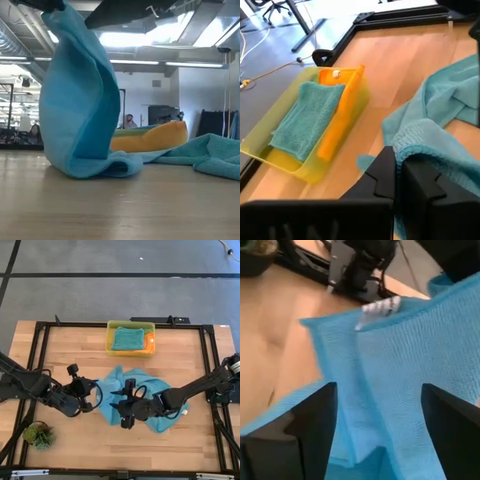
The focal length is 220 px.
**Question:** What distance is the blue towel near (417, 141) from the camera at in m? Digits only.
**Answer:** 0.089

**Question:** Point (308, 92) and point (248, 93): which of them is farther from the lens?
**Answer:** point (248, 93)

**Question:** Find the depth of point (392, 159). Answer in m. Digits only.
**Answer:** 0.088

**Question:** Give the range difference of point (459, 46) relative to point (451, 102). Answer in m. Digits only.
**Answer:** 0.123

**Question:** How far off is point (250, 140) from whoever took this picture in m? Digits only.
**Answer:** 0.467

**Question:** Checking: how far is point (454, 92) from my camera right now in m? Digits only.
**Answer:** 0.370

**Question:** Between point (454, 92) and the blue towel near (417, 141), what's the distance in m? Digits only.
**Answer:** 0.320

